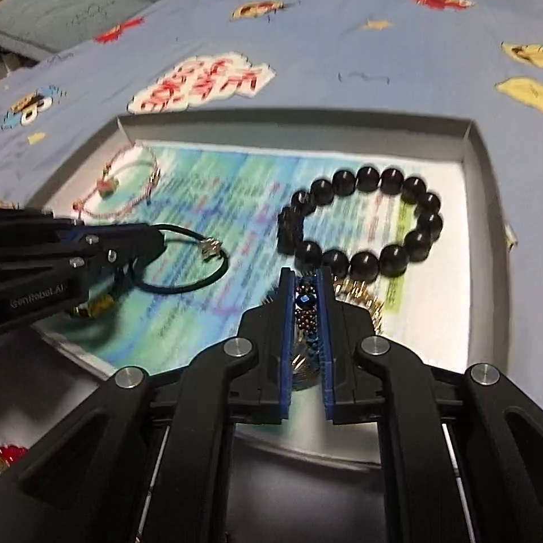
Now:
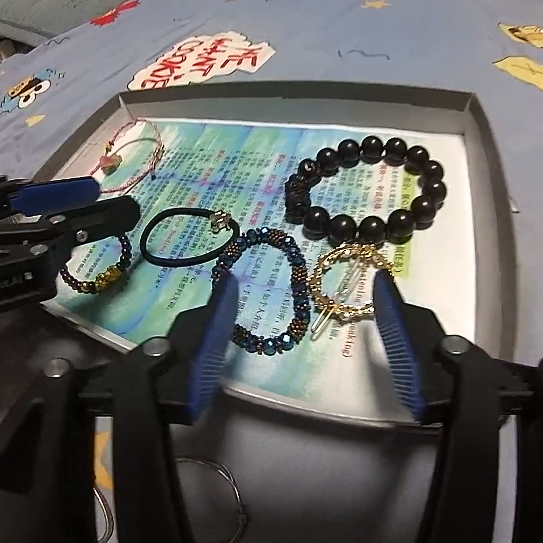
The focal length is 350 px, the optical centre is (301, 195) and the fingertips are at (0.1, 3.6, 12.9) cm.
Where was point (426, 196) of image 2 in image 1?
[421, 228]
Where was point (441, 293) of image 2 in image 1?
[434, 330]
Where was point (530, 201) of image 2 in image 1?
[530, 231]
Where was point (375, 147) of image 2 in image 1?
[371, 177]
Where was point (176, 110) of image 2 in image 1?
[173, 135]
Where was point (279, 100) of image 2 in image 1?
[275, 127]
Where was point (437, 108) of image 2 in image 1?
[436, 135]
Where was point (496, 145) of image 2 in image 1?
[494, 174]
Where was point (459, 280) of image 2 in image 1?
[453, 316]
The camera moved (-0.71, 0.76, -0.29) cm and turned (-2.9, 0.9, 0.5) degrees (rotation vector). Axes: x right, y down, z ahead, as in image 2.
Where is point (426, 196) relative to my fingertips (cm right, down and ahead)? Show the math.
Same point in image 1: (421, 228)
Lens distortion: too large to triangulate
Estimated depth ≈ 17.4 cm
Right of the camera ≈ 6.5 cm
Down from the camera ≈ 0.0 cm
Offset = (right, down, depth) − fingertips = (6.5, 0.0, 17.4) − (0.1, 3.6, 12.9) = (6.4, -3.6, 4.5) cm
Would closing now pinch that exact spot? no
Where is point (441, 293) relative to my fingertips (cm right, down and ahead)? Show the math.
Same point in image 1: (434, 330)
Lens distortion: too large to triangulate
Estimated depth ≈ 14.7 cm
Right of the camera ≈ 6.4 cm
Down from the camera ≈ 4.5 cm
Offset = (right, down, depth) − fingertips = (6.4, 4.5, 14.7) − (0.1, 3.6, 12.9) = (6.3, 0.9, 1.8) cm
Would closing now pinch that exact spot? no
